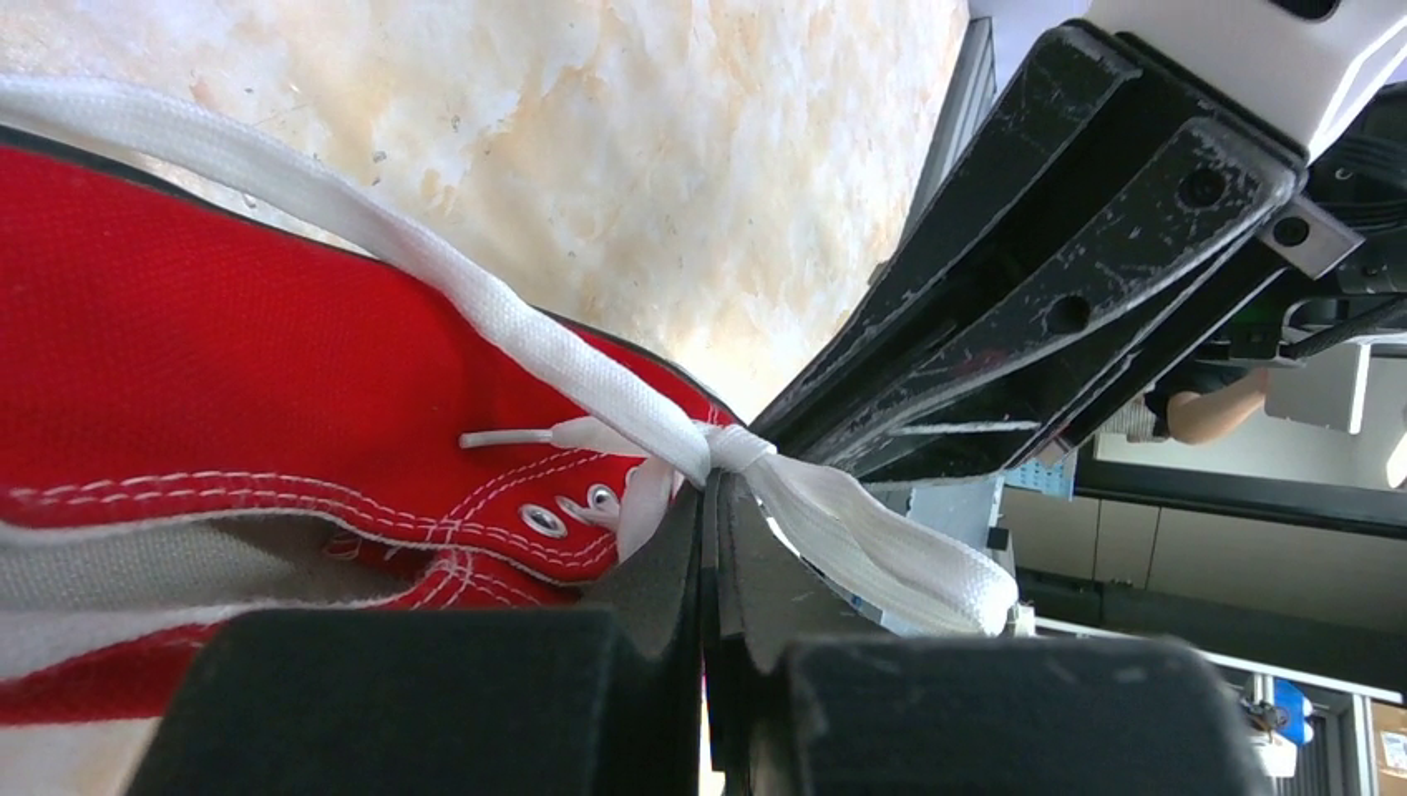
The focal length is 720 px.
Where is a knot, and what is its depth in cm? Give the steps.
Location: (735, 446)
Endpoints: (710, 450), (771, 446)
Apparent span = sqrt((771 - 710)^2 + (450 - 446)^2) = 61 px
Actual span ≈ 1.2 cm
Distance from the camera = focal length * actual span / apparent span = 720 * 1.2 / 61 = 14.2 cm
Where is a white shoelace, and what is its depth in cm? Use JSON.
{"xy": [925, 579], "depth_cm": 12.6}
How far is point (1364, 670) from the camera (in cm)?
339.5
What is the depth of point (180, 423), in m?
0.084
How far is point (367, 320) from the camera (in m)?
0.106
